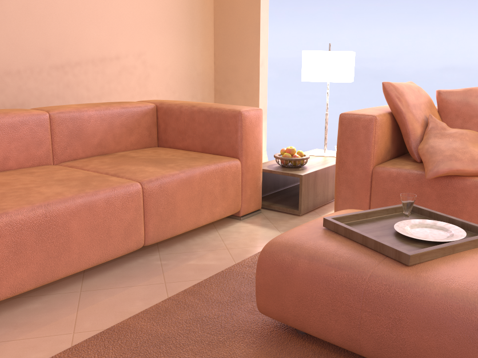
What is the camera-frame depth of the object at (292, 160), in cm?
332.4
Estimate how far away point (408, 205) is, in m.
1.903
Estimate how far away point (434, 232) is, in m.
1.745
